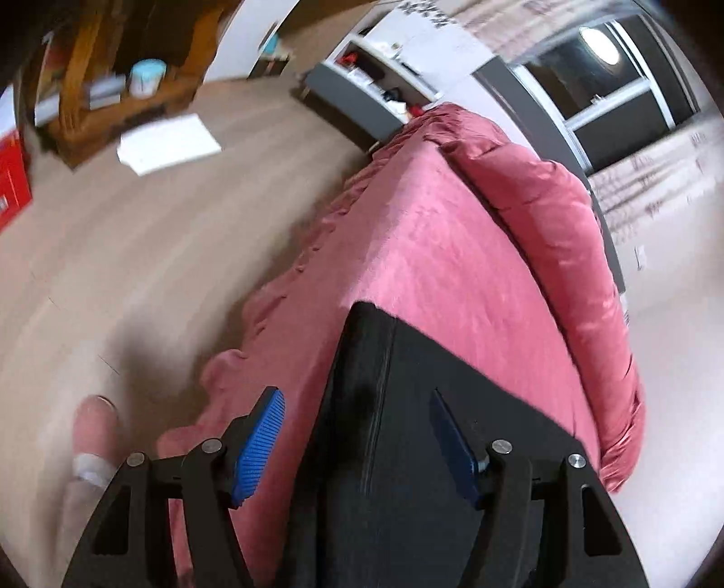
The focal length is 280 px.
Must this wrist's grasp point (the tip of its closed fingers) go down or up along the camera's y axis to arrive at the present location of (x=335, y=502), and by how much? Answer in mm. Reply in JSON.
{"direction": "down", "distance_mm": 51}

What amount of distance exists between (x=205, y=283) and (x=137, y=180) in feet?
1.221

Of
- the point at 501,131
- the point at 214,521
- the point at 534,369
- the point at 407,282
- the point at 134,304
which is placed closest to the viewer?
the point at 214,521

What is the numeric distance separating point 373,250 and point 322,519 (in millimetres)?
200

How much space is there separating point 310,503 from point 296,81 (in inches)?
69.97

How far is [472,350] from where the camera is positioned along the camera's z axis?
22.8cm

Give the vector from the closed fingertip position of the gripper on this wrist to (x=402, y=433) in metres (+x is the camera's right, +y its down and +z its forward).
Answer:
(0.026, 0.030, 0.011)

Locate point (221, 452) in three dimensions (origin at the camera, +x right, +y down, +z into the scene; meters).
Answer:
(-0.040, 0.041, 0.068)

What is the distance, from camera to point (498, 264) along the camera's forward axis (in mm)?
342

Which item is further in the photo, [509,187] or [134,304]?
[134,304]

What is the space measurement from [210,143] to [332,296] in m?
0.830

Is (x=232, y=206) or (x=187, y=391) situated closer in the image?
(x=187, y=391)

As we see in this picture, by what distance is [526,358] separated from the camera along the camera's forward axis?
0.965 feet

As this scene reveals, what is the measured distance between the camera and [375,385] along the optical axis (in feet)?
0.482

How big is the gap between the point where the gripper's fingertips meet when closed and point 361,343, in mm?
32

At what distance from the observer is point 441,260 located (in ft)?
0.837

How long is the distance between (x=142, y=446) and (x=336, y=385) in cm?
48.9

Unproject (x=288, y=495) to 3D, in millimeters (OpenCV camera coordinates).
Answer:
(-33, 90, 114)

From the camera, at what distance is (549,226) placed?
0.370m

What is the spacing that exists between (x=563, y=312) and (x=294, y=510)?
1.961 ft

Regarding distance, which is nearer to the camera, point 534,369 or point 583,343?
point 534,369

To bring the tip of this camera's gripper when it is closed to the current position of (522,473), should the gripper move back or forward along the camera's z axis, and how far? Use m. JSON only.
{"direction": "back", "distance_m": 0.075}

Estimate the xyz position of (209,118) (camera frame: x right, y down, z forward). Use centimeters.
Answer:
(-51.6, -69.2, 69.4)

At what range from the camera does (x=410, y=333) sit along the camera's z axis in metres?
0.178

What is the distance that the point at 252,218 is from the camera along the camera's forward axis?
68.7 centimetres

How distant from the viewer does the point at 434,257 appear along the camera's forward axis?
0.252 metres

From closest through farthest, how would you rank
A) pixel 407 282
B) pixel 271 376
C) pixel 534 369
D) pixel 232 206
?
pixel 271 376 < pixel 407 282 < pixel 534 369 < pixel 232 206
